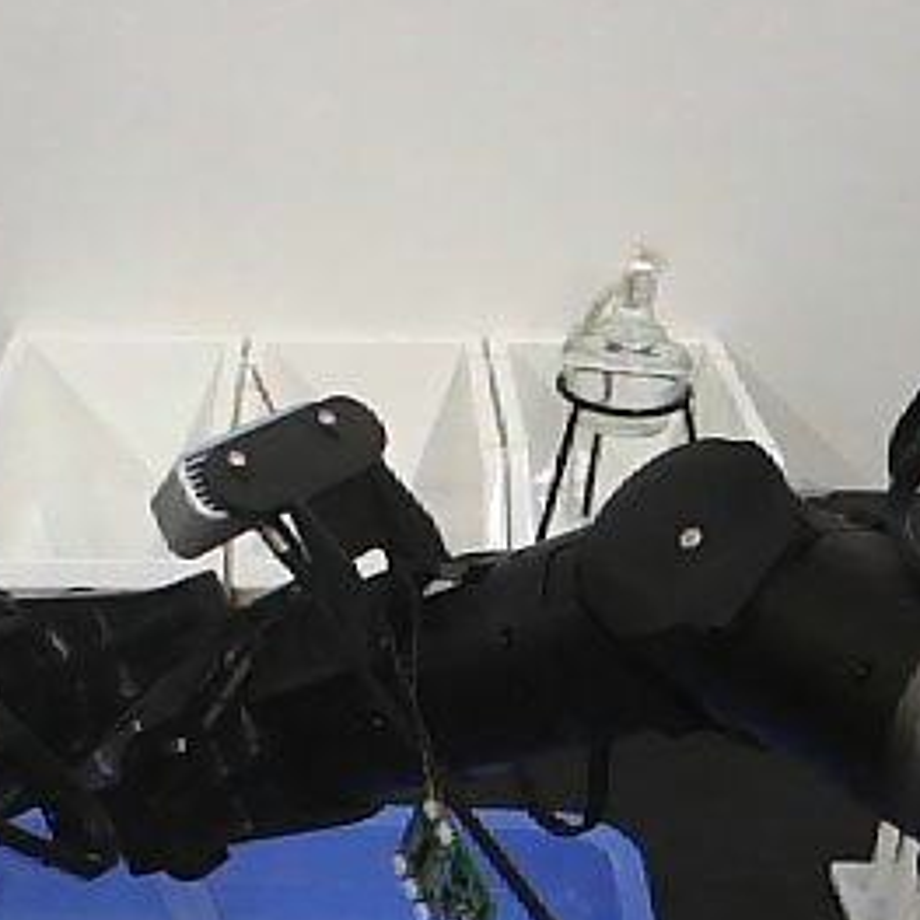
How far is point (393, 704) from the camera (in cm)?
46.8
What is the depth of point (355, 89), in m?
1.07
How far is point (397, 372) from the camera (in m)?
1.14
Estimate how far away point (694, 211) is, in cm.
110.0
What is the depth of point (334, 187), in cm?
110.0
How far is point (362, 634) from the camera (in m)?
0.48
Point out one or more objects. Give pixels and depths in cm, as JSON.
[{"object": "glass flask", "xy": [631, 362], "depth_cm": 101.4}]
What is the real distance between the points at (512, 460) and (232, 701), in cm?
48.9
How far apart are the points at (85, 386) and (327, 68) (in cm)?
26.2
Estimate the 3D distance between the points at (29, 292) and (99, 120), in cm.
12.4
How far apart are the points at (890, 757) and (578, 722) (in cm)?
10.8
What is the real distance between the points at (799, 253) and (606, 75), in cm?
17.2
